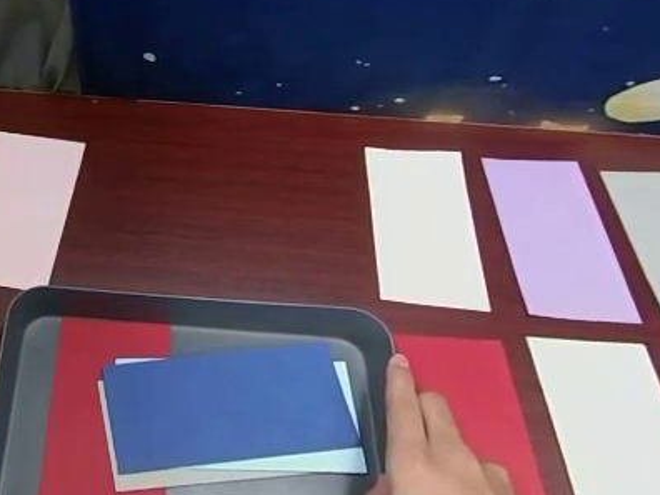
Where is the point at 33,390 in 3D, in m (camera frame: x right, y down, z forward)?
(-0.201, 0.114, 0.535)

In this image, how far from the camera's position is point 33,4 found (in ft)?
1.956

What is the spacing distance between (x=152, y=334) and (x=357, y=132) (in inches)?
11.23

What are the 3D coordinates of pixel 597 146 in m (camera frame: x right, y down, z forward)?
(0.222, -0.101, 0.777)

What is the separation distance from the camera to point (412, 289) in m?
0.652

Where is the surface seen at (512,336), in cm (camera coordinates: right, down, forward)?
(12.5, 6.9, 65.9)

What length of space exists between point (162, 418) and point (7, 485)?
113mm

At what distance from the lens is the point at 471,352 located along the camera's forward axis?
2.100 ft

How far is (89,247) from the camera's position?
605 millimetres

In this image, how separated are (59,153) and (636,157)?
0.496 meters

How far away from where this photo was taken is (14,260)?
582 millimetres

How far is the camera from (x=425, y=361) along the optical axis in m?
0.626

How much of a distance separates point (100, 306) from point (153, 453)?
119 millimetres

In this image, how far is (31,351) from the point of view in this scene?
548 mm

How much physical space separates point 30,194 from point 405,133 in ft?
1.108

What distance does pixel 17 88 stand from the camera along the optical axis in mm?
674

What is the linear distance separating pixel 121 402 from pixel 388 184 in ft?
0.995

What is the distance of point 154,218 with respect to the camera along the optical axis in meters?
0.631
